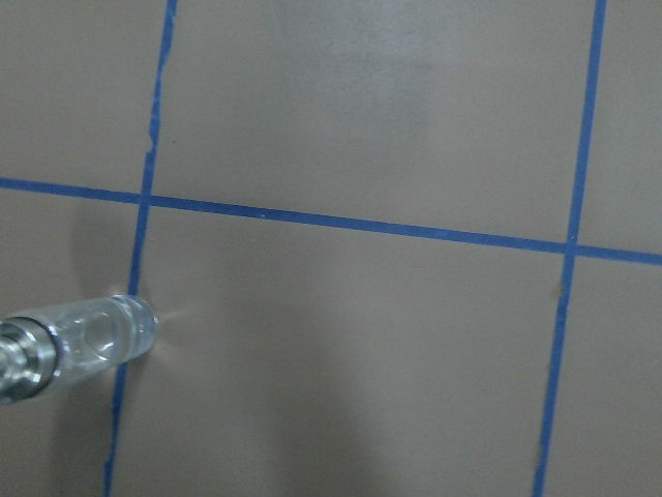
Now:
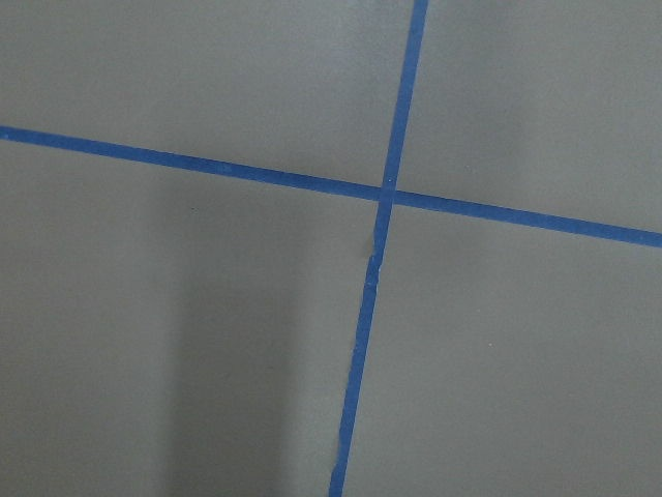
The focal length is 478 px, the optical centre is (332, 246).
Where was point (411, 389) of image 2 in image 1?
[596, 402]
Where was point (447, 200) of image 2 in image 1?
[617, 251]
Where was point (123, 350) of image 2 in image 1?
[363, 382]
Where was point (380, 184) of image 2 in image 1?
[564, 241]
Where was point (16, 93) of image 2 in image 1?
[267, 180]
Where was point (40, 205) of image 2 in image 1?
[291, 268]
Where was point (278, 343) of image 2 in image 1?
[489, 370]
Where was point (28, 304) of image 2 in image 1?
[283, 349]
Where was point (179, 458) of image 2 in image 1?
[412, 467]
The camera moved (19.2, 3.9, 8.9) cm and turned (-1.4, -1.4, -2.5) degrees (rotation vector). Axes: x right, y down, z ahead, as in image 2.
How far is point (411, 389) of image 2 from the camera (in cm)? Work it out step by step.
In image 1: (596, 402)
Lens distortion: small
With the camera's turn undone = (596, 402) rotated by (1.4, 1.4, 2.5) degrees = (602, 403)
Shift in x = 602 − 411 = 191 px
Pixels from centre = 602 − 332 = 270 px
Depth = (focal length × move right − pixels from centre × move ahead) ÷ shift = (478 × 19.2 − 270 × 8.9) ÷ 191 = (9177.6 − 2403) ÷ 191 = 6774.6 ÷ 191 = 35.5 cm
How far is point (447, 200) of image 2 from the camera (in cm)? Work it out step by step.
In image 1: (617, 251)
Lens distortion: small
With the camera's turn undone = (617, 251) rotated by (1.4, 1.4, 2.5) degrees = (633, 252)
Shift in x = 633 − 447 = 186 px
Pixels from centre = 633 − 332 = 301 px
Depth = (focal length × move right − pixels from centre × move ahead) ÷ shift = (478 × 19.2 − 301 × 8.9) ÷ 186 = (9177.6 − 2678.9) ÷ 186 = 6498.7 ÷ 186 = 34.9 cm
